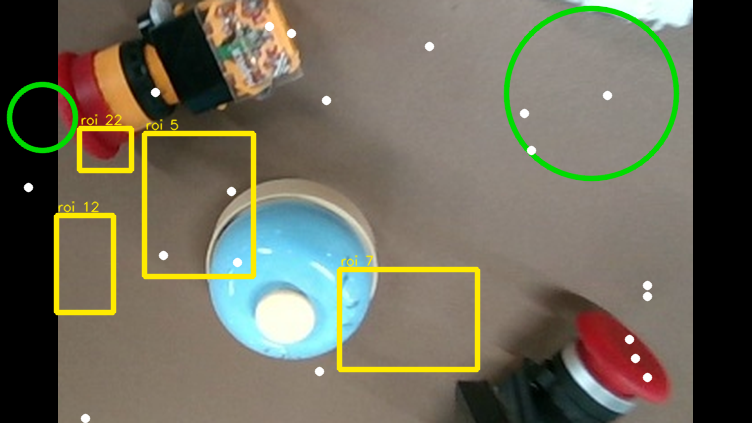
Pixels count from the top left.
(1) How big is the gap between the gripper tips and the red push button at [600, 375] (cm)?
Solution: 13.9 centimeters
